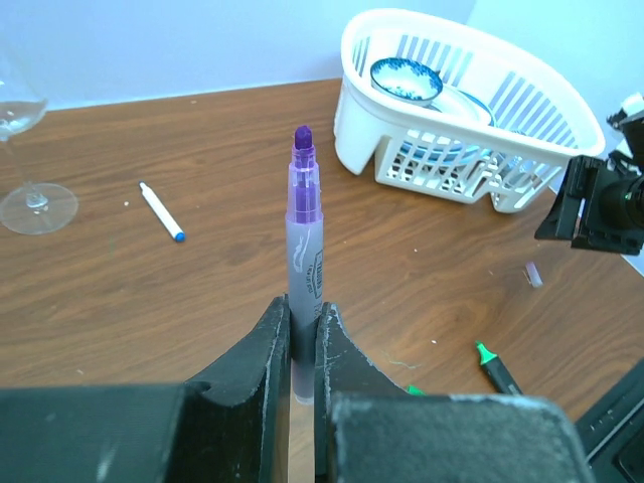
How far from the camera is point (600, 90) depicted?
27.10 inches

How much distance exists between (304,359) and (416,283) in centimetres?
42.3

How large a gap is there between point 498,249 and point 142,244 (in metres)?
0.512

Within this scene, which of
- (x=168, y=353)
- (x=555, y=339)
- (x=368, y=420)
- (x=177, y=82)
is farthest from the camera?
(x=177, y=82)

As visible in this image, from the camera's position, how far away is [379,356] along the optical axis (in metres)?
0.457

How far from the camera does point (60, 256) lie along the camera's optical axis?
436 mm

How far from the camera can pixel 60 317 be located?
39.8cm

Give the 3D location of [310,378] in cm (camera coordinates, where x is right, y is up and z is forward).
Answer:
(-0.6, -4.6, 13.4)

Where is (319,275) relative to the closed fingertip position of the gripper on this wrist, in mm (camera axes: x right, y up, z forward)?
(5, 15, -28)

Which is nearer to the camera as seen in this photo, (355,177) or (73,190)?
(73,190)

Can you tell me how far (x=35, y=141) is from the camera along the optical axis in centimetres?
52.4

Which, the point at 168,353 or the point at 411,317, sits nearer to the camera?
the point at 168,353

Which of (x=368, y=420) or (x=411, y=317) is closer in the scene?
(x=368, y=420)

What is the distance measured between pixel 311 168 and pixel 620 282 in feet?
2.386

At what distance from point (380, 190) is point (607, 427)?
430mm

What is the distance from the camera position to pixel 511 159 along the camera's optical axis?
56.1 cm

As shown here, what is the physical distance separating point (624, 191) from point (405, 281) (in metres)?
0.264

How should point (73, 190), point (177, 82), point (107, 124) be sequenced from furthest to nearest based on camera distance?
point (177, 82) > point (107, 124) > point (73, 190)

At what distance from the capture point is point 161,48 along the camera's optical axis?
1.927ft

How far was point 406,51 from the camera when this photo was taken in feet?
2.387

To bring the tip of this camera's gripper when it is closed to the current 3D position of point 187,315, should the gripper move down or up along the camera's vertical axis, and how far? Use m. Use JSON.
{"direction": "down", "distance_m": 0.053}

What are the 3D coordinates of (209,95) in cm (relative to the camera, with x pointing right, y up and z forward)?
(-20.4, 25.7, 67.0)

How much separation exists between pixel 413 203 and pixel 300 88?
32.4cm

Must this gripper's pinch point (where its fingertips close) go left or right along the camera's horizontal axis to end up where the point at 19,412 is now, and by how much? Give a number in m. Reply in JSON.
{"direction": "left", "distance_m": 0.017}

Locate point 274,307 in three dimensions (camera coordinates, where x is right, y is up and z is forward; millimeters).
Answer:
(-18, -21, 132)

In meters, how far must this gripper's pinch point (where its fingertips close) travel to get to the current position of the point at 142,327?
0.330

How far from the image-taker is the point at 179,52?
23.84 inches
